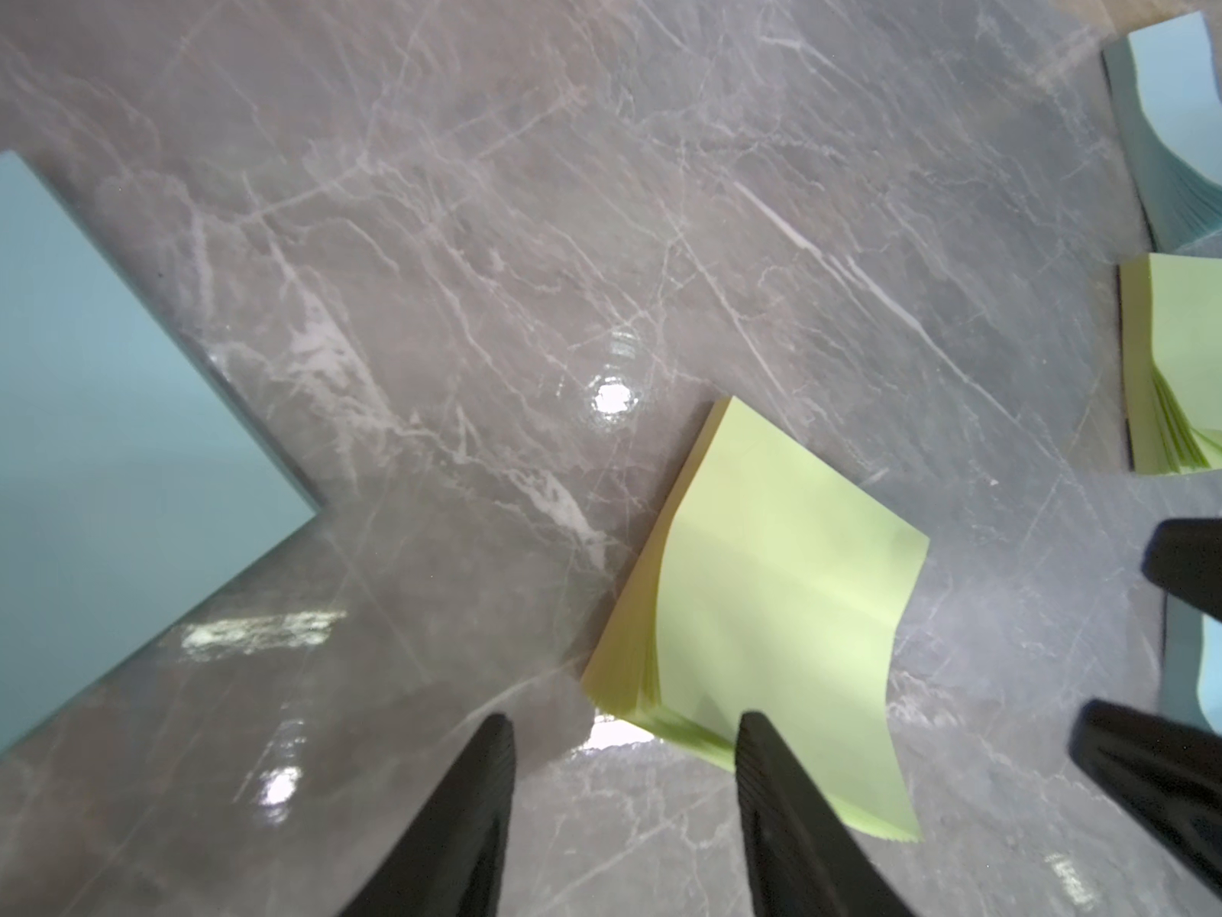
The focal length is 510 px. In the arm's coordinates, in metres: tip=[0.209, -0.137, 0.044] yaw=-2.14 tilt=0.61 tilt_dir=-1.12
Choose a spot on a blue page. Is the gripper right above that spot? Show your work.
Blue page: at (102, 491)
Going straight down, the gripper lands at: (611, 715)
Gap right in the picture ~ -0.090 m
Gap up in the picture ~ 0.044 m
Picture right, in the arm's axes = (cos(yaw), sin(yaw)) = (cos(-2.14), sin(-2.14)) = (-0.539, -0.842)
Picture up, in the arm's axes = (-sin(yaw), cos(yaw)) = (0.842, -0.539)
Move = gap right * picture right + gap up * picture up = -0.090 * (-0.539, -0.842) + 0.044 * (0.842, -0.539) = (0.086, 0.052) m
Goal = tip + move = (0.209, -0.137) + (0.086, 0.052) = (0.295, -0.085) m
Length of the move = sqrt(0.086**2 + 0.052**2) = 0.100 m
Lined up (within 0.02 m)? 0.100 >= 0.02, so no
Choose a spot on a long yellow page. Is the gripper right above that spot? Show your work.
Long yellow page: at (790, 565)
Going straight down, the gripper lands at: (611, 715)
Gap right in the picture ~ 0.050 m
Gap up in the picture ~ 0.025 m
Picture right, in the arm's axes = (cos(yaw), sin(yaw)) = (cos(-2.14), sin(-2.14)) = (-0.539, -0.842)
Picture up, in the arm's axes = (-sin(yaw), cos(yaw)) = (0.842, -0.539)
Move = gap right * picture right + gap up * picture up = 0.050 * (-0.539, -0.842) + 0.025 * (0.842, -0.539) = (-0.006, -0.056) m
Goal = tip + move = (0.209, -0.137) + (-0.006, -0.056) = (0.203, -0.193) m
Length of the move = sqrt((-0.006)**2 + (-0.056)**2) = 0.056 m
Lined up (within 0.02 m)? 0.056 >= 0.02, so no
